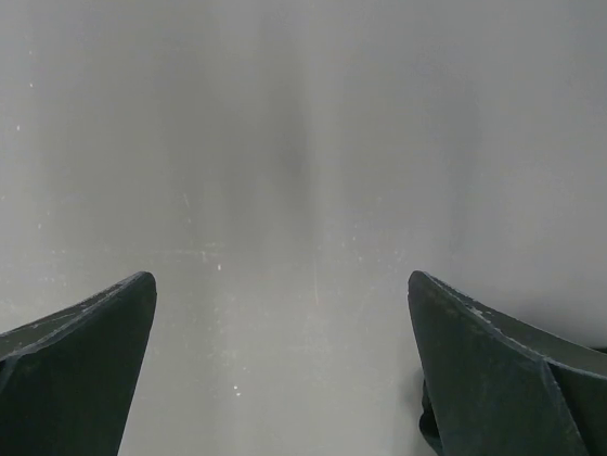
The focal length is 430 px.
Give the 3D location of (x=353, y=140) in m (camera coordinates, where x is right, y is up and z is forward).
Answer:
(0.032, 0.056, 0.271)

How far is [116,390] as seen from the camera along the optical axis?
114 mm

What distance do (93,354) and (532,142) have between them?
28.2 cm

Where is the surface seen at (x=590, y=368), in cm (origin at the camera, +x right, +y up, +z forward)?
(4.8, -2.4, 7.2)

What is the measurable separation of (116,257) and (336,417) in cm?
18.4

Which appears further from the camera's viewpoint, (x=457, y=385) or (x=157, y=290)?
(x=157, y=290)

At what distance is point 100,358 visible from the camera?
4.08 inches

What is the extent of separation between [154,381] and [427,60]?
276 mm

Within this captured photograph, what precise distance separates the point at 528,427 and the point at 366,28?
24.5cm

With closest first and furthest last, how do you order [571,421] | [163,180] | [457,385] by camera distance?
[571,421] < [457,385] < [163,180]

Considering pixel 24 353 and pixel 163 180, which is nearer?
pixel 24 353

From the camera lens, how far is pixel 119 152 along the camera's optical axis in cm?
26.2

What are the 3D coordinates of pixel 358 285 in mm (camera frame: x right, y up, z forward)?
(36, -38, 284)

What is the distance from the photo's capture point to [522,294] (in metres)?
0.292

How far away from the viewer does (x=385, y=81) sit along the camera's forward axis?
268 mm

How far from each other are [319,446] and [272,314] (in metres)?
0.102

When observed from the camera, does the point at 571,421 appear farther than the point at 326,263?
No

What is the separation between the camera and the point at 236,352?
0.934 ft

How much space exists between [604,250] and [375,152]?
6.76 inches

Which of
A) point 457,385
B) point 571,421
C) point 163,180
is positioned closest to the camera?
point 571,421

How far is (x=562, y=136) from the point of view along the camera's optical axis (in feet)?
0.918

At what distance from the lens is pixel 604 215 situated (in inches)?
11.36

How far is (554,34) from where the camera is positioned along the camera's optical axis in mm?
271
